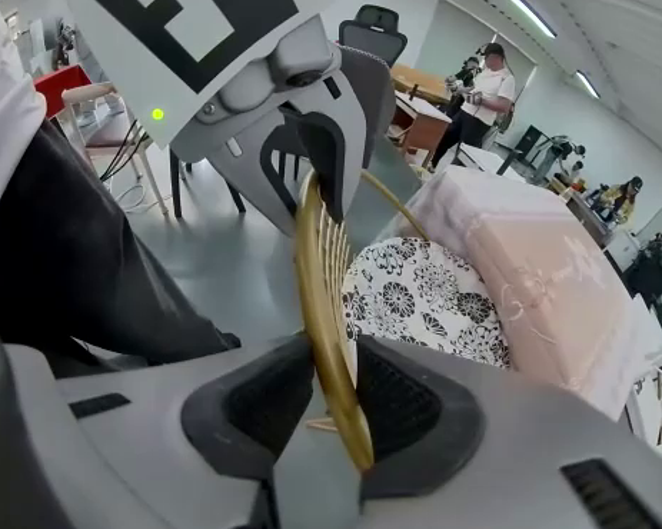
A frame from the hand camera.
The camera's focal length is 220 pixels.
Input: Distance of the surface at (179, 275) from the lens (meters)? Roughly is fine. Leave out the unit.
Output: 0.83
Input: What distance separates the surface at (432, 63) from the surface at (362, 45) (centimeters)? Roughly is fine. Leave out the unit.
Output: 317
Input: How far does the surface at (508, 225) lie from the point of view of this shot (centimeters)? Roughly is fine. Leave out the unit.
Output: 35
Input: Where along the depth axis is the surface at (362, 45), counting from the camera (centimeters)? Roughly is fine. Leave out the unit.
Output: 107
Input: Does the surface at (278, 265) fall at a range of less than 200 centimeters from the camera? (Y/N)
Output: Y
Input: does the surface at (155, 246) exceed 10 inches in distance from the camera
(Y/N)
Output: Y
